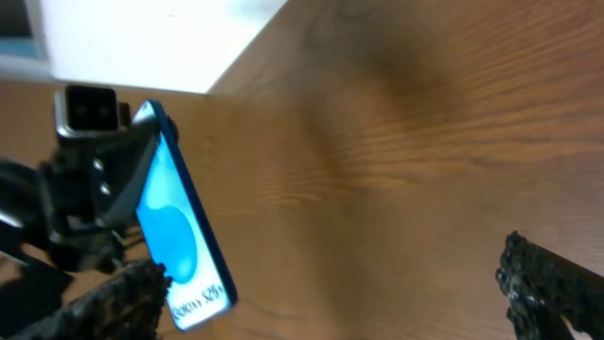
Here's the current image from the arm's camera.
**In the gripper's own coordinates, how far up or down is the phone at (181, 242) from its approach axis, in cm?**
down by 8.0 centimetres

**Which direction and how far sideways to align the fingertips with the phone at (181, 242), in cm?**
left by 9.5 centimetres

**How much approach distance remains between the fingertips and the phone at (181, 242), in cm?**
11.2 centimetres

